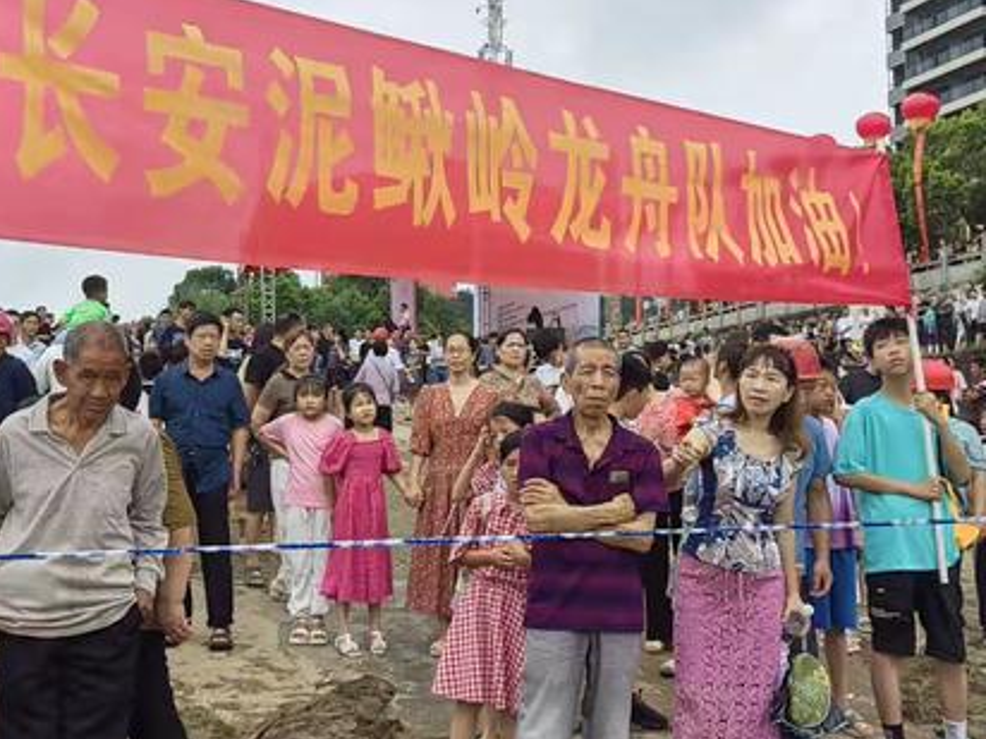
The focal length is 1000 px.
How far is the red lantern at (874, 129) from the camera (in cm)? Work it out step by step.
Endpoints: (854, 129), (893, 129)
True size ≈ 18.7 cm
Size in the image = 893 − 854 = 39 px
Depth = focal length × true size / size in the image = 1000 × 18.7 / 39 = 479.5 cm
